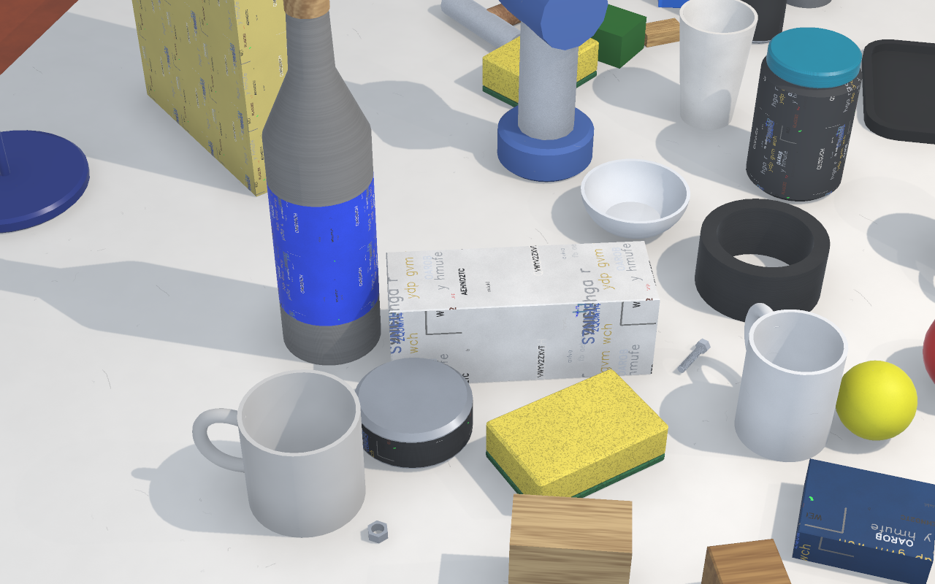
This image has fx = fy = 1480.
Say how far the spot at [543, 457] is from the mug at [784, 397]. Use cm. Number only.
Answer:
16.9
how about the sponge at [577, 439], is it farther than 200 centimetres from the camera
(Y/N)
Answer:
N
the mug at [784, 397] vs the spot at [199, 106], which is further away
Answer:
spot at [199, 106]
